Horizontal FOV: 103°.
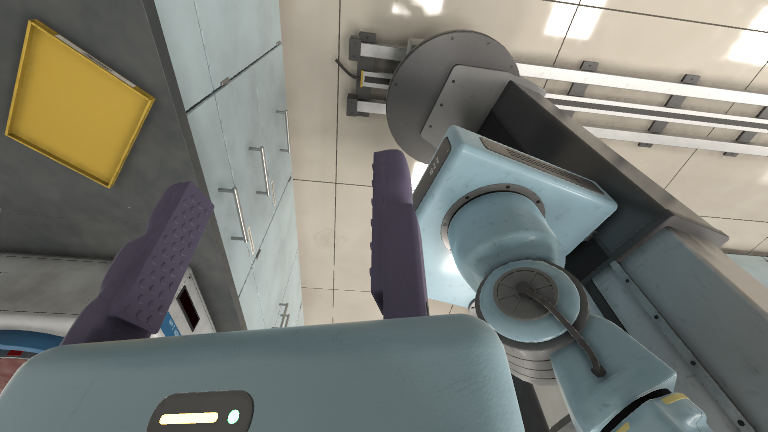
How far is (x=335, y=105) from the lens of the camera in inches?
49.01

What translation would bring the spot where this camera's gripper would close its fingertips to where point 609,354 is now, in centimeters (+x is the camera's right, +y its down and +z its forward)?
(20.8, 14.4, 16.4)

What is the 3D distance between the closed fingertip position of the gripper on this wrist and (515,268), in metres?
0.302

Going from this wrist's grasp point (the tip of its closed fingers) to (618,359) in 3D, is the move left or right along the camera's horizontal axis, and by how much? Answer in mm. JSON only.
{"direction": "right", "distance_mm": 212}

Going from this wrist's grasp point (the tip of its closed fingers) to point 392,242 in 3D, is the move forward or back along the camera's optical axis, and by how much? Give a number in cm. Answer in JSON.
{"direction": "back", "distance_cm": 3.4}

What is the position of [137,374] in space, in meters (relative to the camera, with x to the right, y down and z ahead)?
(-0.048, 0.031, 0.060)

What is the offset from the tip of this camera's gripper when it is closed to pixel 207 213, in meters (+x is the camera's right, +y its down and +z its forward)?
(-0.070, 0.017, 0.010)

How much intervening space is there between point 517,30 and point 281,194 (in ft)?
3.409

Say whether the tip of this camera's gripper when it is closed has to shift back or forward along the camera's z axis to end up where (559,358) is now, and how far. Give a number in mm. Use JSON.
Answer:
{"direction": "forward", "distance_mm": 180}

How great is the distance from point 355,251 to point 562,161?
1279 mm

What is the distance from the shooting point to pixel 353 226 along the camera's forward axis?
1643mm

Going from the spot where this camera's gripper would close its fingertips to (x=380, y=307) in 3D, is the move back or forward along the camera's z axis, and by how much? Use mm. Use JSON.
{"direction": "back", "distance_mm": 34}

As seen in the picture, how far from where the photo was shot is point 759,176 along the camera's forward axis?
1.479 metres

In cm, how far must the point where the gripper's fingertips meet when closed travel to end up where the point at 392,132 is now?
97.6

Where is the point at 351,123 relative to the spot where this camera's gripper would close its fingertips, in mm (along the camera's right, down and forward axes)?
(-133, -368, 1175)

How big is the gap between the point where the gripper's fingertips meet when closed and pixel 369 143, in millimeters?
1268

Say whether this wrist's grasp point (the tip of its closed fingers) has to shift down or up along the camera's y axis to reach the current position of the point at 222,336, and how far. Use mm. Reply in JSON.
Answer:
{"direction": "down", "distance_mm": 43}

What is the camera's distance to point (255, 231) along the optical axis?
0.919 metres

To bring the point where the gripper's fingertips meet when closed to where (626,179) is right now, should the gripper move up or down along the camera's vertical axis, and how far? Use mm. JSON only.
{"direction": "up", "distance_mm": 40}

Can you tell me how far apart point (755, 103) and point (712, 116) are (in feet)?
0.444
